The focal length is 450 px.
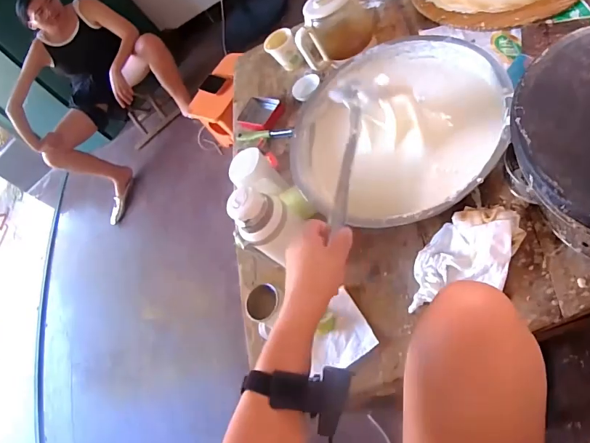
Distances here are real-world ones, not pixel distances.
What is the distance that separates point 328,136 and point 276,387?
50.8 centimetres

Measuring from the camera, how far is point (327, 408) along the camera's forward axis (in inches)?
16.38

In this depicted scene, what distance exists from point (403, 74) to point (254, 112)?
0.401 metres

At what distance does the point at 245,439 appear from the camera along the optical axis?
0.368 metres

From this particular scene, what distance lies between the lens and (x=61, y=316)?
2.337m

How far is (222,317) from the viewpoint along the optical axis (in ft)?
6.096

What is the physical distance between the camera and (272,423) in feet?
1.233

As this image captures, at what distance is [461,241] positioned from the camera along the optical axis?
629mm

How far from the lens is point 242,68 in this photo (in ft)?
3.890

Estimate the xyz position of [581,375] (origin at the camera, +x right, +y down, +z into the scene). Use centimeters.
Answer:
(61.1, 34.5, 79.0)

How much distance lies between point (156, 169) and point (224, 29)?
823 mm

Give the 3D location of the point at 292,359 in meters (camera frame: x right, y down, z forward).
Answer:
(-0.006, 0.131, 0.417)

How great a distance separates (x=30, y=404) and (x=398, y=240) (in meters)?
2.754

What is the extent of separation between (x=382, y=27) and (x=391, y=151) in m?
0.419

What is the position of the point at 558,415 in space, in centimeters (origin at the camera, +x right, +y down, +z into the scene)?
(53.6, 42.1, 76.1)

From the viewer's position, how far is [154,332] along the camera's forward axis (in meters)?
1.937

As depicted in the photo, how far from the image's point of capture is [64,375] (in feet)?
7.055
